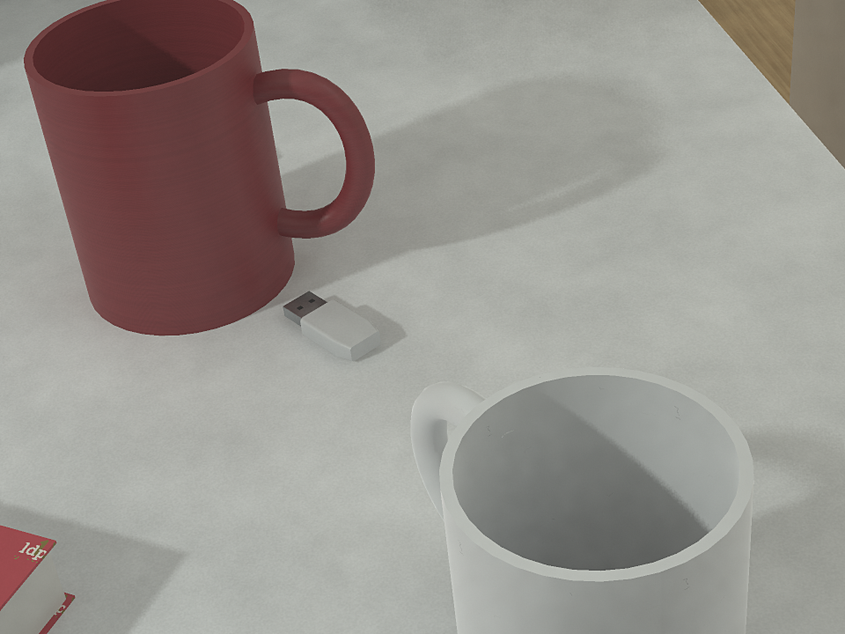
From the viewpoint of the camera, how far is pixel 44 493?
0.461 metres

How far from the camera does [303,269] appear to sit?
1.788 ft

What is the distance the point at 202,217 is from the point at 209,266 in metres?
0.020

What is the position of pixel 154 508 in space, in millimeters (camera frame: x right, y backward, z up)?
(-81, -451, -58)

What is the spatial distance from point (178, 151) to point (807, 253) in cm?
22.1

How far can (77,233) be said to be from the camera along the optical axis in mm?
512

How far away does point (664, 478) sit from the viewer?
37.1 cm

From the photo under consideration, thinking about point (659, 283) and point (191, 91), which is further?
point (659, 283)

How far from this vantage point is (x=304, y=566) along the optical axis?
0.425 metres

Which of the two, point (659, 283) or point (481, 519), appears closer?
point (481, 519)

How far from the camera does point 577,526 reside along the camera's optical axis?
0.389m

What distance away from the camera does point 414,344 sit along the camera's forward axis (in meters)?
0.503

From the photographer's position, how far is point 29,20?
0.743 metres

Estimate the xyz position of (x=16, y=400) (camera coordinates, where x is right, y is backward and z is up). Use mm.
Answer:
(-136, -499, -28)

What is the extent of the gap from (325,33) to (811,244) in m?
0.273

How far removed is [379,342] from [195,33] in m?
0.130

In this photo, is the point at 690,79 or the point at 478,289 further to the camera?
the point at 690,79
